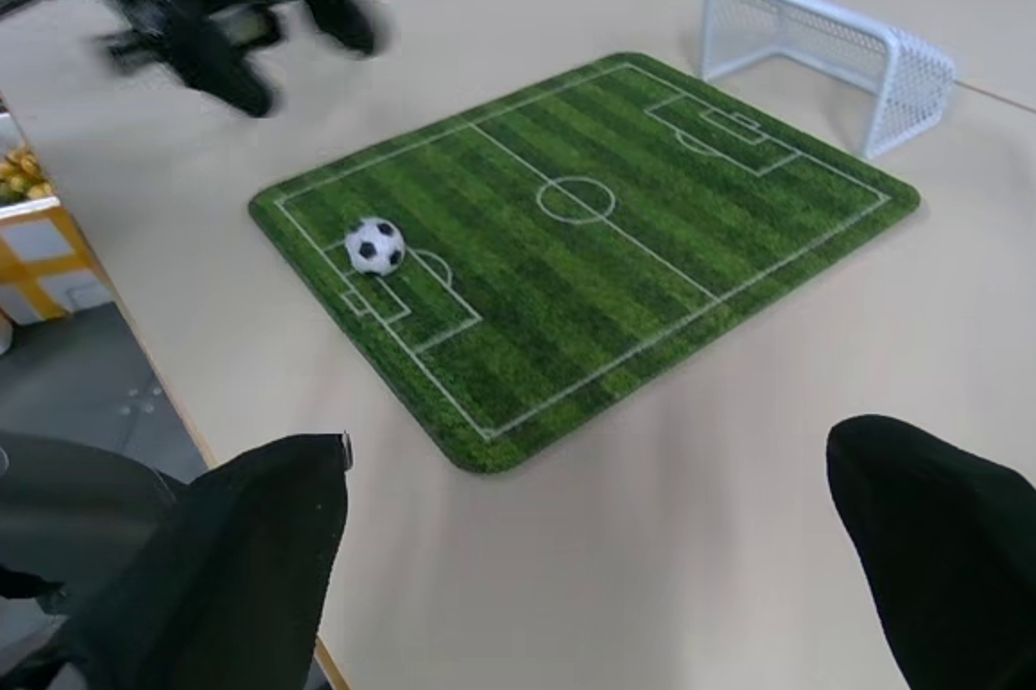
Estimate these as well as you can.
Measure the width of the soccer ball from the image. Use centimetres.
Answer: 2.2
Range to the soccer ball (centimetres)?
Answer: 27.6
